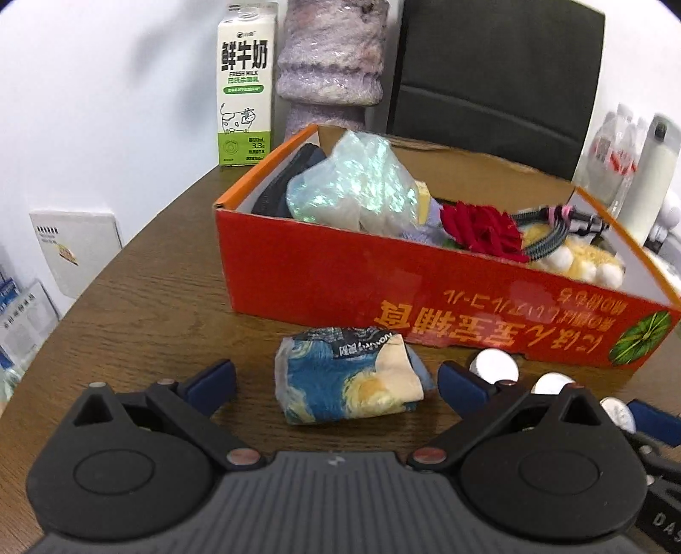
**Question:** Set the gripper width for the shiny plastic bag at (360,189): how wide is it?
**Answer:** 5.8 cm

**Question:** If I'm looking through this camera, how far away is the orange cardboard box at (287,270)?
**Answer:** 15.7 cm

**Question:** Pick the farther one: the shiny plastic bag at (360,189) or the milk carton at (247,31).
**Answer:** The milk carton

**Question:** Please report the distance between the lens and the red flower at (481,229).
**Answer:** 15.0 cm

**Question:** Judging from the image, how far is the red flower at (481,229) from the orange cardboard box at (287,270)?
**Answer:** 10.1 cm

